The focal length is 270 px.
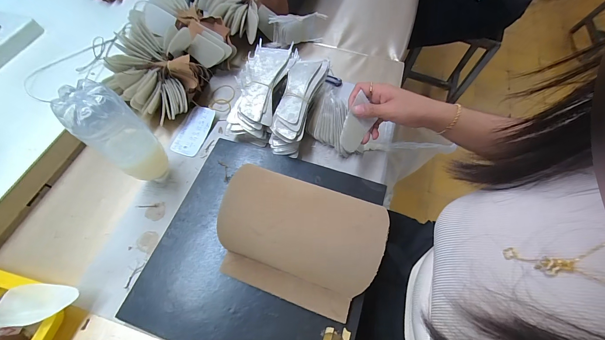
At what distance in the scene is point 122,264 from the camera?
0.400 metres

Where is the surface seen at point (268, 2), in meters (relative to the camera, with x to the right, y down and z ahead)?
(-0.073, -0.359, 0.573)

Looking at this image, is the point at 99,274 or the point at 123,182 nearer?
the point at 99,274

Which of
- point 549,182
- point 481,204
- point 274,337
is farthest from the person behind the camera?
point 274,337

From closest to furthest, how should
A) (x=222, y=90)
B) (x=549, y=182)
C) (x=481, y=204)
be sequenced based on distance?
(x=549, y=182)
(x=481, y=204)
(x=222, y=90)

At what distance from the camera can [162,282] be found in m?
0.374

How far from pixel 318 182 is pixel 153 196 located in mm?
277

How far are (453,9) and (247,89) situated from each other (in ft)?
2.815

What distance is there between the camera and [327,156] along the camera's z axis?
0.494 metres

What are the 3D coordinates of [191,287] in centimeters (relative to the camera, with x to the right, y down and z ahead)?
(-15.4, 16.4, 37.3)

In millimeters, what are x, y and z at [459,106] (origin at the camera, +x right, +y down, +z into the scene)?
(230, -94, 391)

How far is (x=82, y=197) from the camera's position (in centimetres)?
44.5

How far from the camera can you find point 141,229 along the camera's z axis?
42.4 centimetres

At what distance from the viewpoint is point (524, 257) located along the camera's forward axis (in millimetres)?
202

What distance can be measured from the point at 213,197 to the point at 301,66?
28.6 cm

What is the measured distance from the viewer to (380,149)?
0.500 m

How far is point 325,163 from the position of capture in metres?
0.481

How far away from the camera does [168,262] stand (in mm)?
385

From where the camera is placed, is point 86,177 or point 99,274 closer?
point 99,274

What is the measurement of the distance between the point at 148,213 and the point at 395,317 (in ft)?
1.385

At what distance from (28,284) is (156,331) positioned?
0.570 feet

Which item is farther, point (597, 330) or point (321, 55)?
point (321, 55)

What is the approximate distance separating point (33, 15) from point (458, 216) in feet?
3.178
